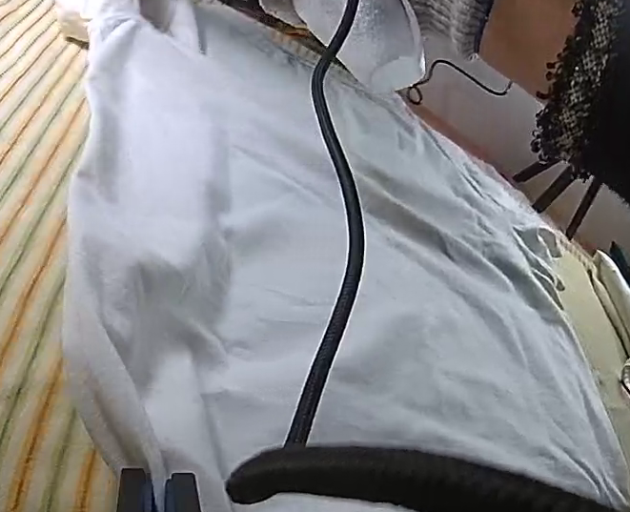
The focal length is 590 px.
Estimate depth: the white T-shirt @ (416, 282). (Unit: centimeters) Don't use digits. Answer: Thirty-three centimetres.
